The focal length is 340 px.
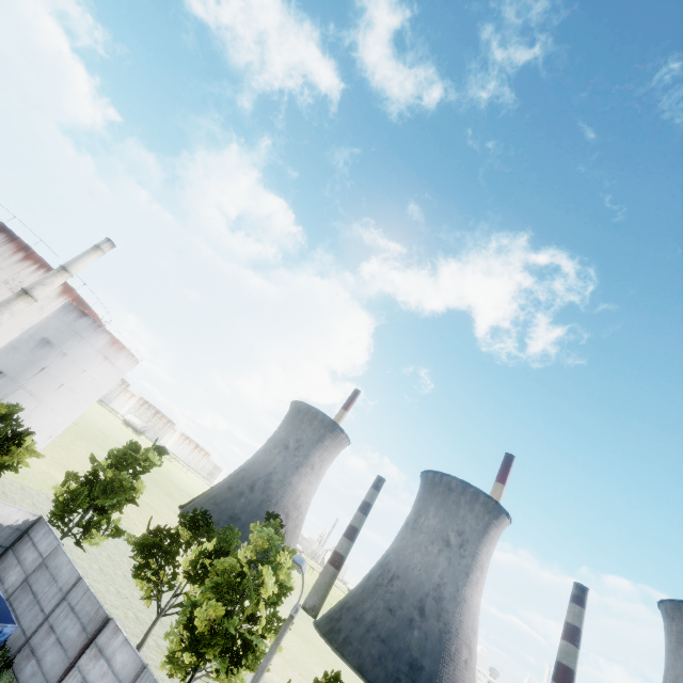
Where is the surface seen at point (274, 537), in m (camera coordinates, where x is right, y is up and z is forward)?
(-3.50, -10.27, 17.91)

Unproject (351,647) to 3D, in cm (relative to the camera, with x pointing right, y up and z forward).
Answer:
(195, -5887, 6575)

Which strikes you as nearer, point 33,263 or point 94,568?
point 94,568

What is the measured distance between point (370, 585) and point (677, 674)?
190 ft

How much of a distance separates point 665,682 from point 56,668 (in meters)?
104

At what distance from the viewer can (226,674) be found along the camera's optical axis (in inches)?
586

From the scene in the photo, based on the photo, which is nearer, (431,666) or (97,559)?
(97,559)

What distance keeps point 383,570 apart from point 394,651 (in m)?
15.8

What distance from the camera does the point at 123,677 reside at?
45.9 ft

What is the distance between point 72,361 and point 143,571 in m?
37.3

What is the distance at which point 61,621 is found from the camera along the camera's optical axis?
51.9ft

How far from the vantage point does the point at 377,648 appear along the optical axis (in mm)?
64750

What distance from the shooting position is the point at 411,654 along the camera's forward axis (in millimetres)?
64000

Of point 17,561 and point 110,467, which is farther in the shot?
point 110,467

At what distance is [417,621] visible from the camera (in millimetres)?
68250

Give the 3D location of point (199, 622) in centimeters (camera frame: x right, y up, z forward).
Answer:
(-597, -1179, 1432)

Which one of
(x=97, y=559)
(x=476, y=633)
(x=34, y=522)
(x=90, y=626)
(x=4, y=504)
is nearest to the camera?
(x=90, y=626)

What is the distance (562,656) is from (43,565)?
96.2 m

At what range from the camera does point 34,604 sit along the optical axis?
16625 millimetres

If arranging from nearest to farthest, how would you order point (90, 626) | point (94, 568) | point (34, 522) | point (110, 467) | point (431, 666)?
point (90, 626) < point (34, 522) < point (110, 467) < point (94, 568) < point (431, 666)

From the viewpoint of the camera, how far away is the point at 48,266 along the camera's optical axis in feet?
228

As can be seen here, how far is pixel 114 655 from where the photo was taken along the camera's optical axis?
1455 centimetres

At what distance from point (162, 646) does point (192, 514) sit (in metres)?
11.9
